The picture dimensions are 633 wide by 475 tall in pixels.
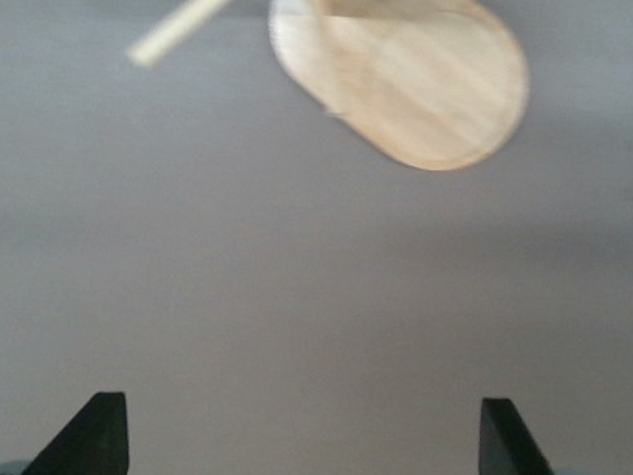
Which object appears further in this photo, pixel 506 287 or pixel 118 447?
pixel 506 287

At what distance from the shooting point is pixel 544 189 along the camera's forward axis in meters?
0.50

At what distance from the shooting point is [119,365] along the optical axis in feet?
1.85

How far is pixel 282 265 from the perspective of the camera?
53.2cm

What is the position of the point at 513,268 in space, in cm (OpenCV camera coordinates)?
(17.3, 2.7, 52.1)

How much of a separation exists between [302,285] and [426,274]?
0.11 metres

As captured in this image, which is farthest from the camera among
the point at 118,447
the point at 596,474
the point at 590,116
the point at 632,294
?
the point at 596,474

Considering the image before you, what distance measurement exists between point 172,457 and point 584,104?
49.0 cm

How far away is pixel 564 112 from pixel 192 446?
1.481 ft

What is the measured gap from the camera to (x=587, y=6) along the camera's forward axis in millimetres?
465

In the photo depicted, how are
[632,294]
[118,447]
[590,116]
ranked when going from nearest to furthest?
[118,447], [590,116], [632,294]

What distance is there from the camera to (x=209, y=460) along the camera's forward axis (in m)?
0.58

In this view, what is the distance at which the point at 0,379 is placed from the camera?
0.57 m

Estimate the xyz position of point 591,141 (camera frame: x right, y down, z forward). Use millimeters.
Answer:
(232, -81, 490)

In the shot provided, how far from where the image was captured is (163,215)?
1.729 feet

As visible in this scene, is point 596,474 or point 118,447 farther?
point 596,474

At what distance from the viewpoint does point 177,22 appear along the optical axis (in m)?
0.25

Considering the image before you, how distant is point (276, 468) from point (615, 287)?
1.160 feet

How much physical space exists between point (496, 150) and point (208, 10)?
0.31 m

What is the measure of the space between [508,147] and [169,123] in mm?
287

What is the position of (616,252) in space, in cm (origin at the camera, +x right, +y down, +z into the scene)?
(26.2, 1.3, 51.3)

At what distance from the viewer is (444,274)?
526mm

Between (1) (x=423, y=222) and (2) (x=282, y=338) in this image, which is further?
(2) (x=282, y=338)
